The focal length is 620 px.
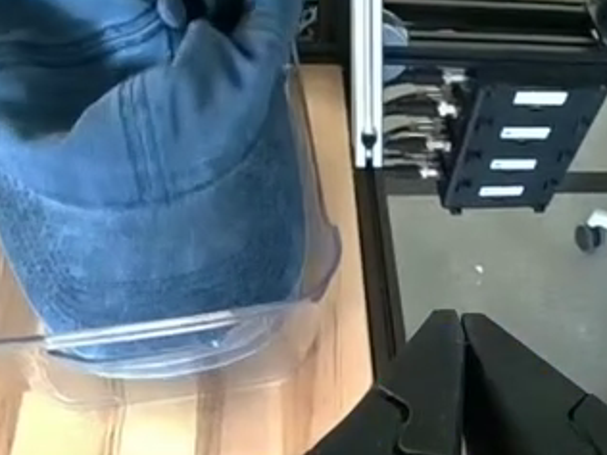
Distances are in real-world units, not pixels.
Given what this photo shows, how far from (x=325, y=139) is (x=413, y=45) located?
113mm

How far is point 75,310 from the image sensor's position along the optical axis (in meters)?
0.324

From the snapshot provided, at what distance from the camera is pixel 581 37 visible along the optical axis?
0.505 metres

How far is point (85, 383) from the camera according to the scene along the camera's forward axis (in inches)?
13.86

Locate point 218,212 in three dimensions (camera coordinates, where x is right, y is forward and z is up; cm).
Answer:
(-3.9, 30.9, 0.7)

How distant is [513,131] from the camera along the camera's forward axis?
0.548 metres

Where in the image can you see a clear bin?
[110,319]

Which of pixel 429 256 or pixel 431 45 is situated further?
pixel 429 256

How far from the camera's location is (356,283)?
38.5 cm

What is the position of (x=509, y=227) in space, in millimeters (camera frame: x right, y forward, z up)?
(516, 1499, 1)

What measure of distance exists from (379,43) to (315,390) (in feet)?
0.773

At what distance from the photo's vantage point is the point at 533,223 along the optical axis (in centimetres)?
150.7

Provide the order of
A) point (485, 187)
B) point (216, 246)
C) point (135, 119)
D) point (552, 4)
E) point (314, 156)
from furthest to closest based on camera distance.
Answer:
point (485, 187)
point (552, 4)
point (314, 156)
point (216, 246)
point (135, 119)

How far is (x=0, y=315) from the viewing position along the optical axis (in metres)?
0.375

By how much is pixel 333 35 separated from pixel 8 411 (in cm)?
32.6

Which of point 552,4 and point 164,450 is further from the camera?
point 552,4

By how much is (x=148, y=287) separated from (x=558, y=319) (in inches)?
48.63

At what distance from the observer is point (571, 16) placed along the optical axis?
514mm
